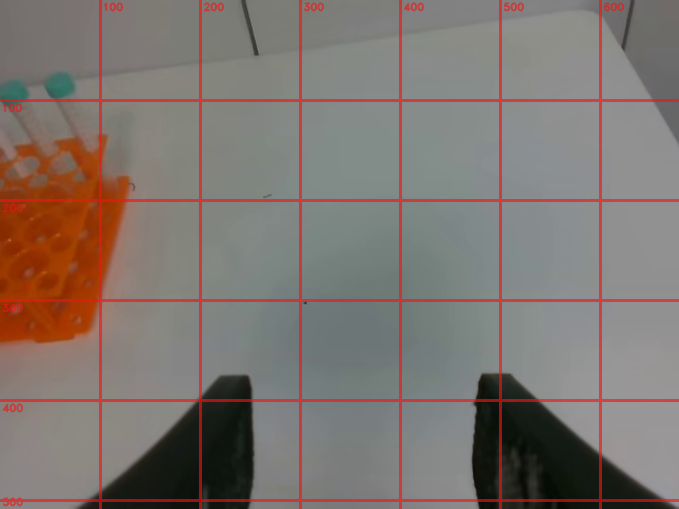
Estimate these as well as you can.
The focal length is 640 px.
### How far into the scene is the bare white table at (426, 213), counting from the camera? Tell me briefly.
50.5 cm from the camera.

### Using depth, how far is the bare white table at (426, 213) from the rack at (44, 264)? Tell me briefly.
Best guess: 28.3 cm.

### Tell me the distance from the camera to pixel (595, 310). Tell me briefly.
Looks like 43.0 cm.

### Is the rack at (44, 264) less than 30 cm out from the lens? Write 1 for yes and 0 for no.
0

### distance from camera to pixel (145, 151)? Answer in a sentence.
The depth is 59.9 cm.

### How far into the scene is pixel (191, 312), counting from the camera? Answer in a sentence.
The depth is 47.0 cm.

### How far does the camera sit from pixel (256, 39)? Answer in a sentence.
It's 67.1 cm away.

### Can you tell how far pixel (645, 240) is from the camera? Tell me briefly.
Roughly 46.2 cm.

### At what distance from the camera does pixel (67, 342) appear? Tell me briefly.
46.6 cm.

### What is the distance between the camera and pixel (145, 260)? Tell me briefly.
Close to 51.0 cm.

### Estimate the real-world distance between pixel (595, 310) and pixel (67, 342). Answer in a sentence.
I'd say 37.0 cm.

